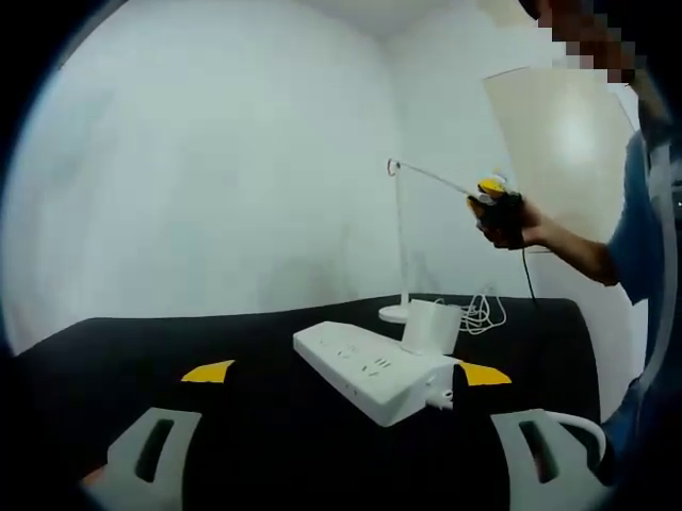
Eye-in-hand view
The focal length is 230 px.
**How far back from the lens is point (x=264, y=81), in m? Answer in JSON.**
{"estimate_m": 0.582}

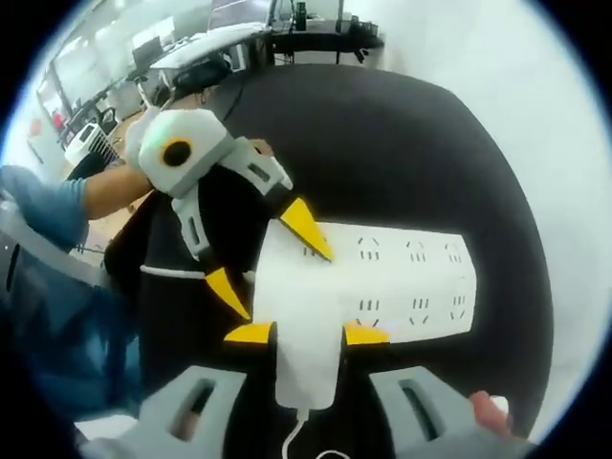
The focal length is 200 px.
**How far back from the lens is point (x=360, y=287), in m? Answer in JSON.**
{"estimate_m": 0.143}

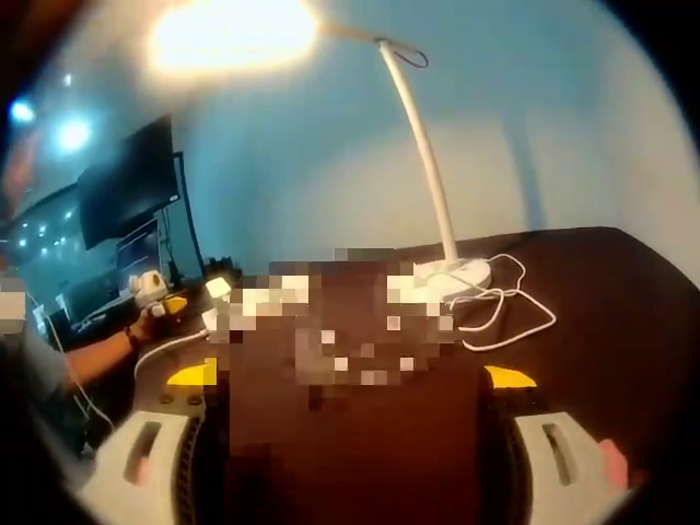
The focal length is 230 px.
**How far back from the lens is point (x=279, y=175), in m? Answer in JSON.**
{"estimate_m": 0.956}

